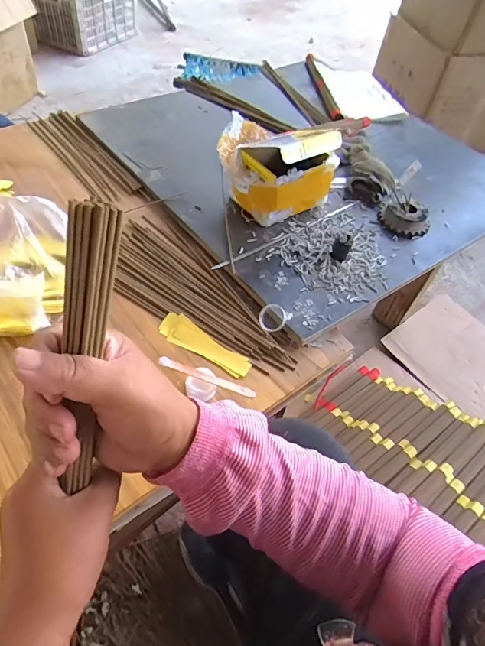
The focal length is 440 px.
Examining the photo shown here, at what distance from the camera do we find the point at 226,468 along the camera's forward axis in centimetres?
26.6

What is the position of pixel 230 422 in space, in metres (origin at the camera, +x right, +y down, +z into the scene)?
(-0.008, 0.063, 0.278)

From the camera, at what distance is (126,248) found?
669 mm

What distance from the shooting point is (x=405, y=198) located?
2.512 feet

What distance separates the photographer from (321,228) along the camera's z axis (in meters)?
0.731

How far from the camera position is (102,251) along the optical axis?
21.5 centimetres

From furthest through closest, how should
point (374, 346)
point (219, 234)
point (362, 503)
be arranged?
point (374, 346) > point (219, 234) > point (362, 503)

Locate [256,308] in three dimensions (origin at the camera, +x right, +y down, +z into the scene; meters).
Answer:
(0.020, -0.021, 0.621)

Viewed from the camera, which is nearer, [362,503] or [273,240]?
[362,503]

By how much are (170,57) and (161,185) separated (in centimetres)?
172.1

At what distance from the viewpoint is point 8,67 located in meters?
1.593

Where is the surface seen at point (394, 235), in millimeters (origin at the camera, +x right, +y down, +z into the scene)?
(256, -147, 746)

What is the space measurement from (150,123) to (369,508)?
33.21 inches

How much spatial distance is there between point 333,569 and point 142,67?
2.264 m

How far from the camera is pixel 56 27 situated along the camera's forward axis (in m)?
1.970

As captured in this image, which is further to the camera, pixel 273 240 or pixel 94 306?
pixel 273 240

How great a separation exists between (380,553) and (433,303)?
1.045 metres

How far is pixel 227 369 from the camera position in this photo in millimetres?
560

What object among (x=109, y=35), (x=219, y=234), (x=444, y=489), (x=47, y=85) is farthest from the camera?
(x=109, y=35)

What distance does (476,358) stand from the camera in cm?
114.6

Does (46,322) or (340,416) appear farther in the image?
(340,416)

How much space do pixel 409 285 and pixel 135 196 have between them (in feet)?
2.316

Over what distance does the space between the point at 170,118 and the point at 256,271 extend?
465 millimetres
